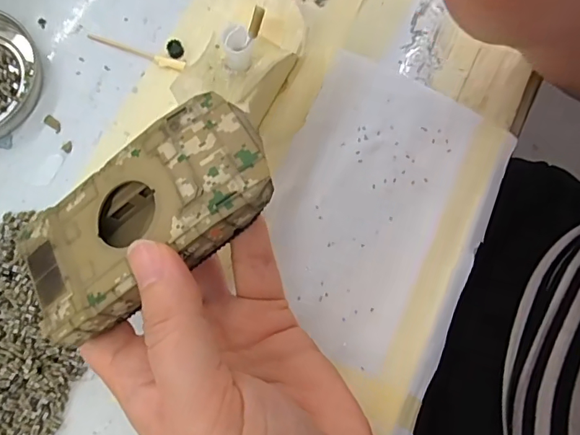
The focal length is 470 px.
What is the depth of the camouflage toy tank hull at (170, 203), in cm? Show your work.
Edge pixels: (38, 301), (258, 133)
True span: about 10.0 cm
Span in the image = sqrt((258 - 38)^2 + (301 - 133)^2) = 277 px
Depth = focal length * true span / span in the image = 470 * 10.0 / 277 = 17.0 cm
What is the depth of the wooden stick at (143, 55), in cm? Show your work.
Edge pixels: (87, 37), (186, 64)
True span: about 5.7 cm
Span in the image = sqrt((186 - 87)^2 + (64 - 37)^2) = 103 px
Depth = focal length * true span / span in the image = 470 * 5.7 / 103 = 26.0 cm
